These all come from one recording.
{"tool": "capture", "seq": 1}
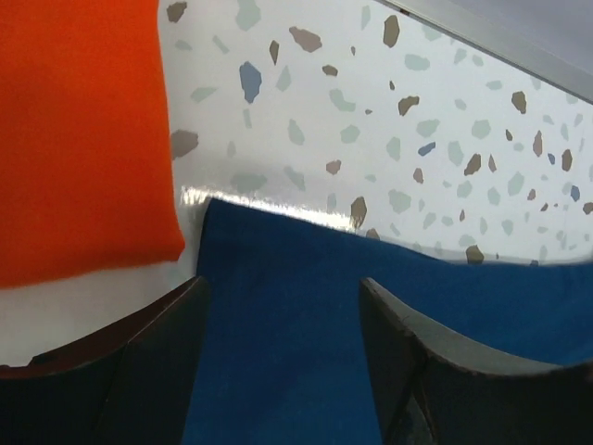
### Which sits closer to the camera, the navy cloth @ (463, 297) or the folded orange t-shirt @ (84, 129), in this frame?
The folded orange t-shirt

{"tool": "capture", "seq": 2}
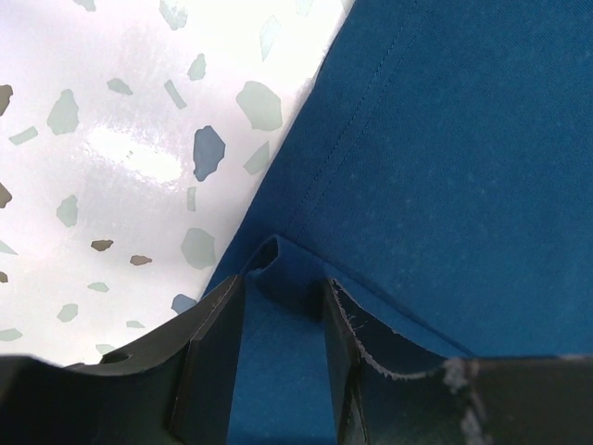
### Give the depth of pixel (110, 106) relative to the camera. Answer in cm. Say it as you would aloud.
Thirteen centimetres

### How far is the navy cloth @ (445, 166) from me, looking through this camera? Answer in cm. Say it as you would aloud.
Sixteen centimetres

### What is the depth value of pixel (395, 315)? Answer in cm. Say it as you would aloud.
Eighteen centimetres

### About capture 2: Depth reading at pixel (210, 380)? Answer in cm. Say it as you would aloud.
Nine centimetres

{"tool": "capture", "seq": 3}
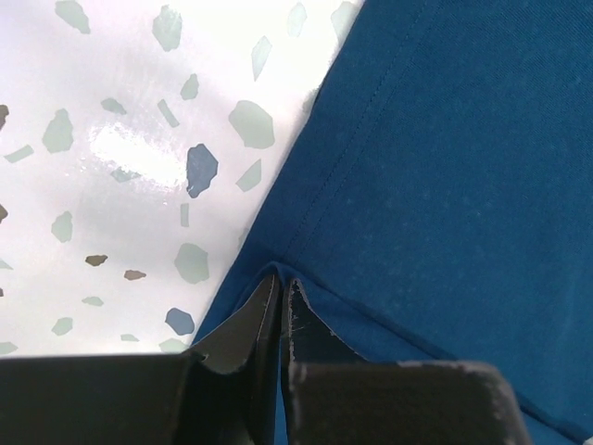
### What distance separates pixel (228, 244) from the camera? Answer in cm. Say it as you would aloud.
Sixteen centimetres

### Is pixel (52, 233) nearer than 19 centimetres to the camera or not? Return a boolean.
True

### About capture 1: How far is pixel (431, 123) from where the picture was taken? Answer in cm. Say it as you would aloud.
Twenty-five centimetres

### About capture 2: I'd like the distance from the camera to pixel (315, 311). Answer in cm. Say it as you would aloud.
Seventeen centimetres

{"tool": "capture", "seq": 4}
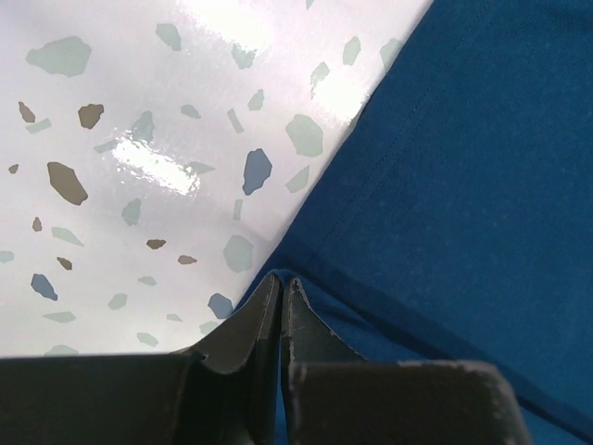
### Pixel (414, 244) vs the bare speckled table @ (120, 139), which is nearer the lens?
The bare speckled table @ (120, 139)

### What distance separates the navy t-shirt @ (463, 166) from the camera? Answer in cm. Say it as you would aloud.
Seventeen centimetres

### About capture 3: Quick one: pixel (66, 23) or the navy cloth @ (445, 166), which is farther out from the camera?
The navy cloth @ (445, 166)

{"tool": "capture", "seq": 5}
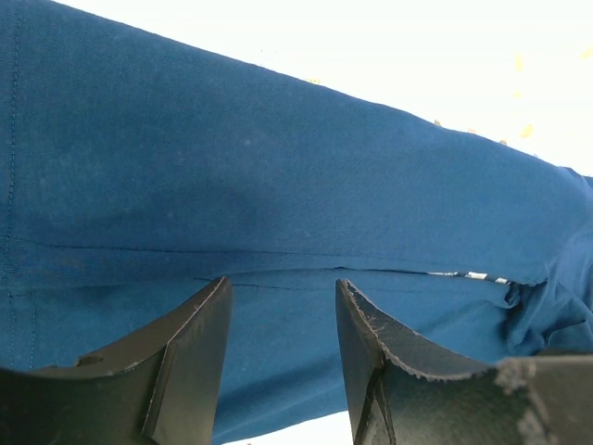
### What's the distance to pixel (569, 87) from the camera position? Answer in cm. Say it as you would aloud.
Twenty-eight centimetres

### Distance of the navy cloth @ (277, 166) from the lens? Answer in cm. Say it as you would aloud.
Seventeen centimetres

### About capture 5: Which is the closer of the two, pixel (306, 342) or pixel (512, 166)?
Pixel (306, 342)

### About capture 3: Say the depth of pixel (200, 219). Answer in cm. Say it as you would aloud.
Fifteen centimetres

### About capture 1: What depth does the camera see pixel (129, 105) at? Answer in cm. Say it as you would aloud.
Twelve centimetres

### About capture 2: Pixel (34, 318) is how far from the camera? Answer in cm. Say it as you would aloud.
Sixteen centimetres

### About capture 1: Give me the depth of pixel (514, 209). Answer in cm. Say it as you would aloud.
Twenty-nine centimetres

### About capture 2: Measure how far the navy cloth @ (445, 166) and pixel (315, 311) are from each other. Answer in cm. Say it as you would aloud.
Nine centimetres

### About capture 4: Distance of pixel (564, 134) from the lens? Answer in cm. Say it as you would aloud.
Seventeen centimetres

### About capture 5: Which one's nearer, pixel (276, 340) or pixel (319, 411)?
Pixel (276, 340)

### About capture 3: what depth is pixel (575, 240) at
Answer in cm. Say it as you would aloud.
Eighteen centimetres

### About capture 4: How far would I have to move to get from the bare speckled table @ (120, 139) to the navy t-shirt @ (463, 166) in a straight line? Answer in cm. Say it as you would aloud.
Sixteen centimetres

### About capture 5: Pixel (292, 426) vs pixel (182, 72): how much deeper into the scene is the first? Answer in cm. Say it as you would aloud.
Eleven centimetres

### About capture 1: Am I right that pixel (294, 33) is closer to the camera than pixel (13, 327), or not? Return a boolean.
False

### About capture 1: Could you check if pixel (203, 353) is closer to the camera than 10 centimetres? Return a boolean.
False

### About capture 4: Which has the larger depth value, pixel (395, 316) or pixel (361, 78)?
Pixel (395, 316)

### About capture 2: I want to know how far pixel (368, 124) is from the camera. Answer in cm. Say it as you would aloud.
Fifteen centimetres

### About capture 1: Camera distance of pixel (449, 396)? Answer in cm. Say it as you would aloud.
Six centimetres

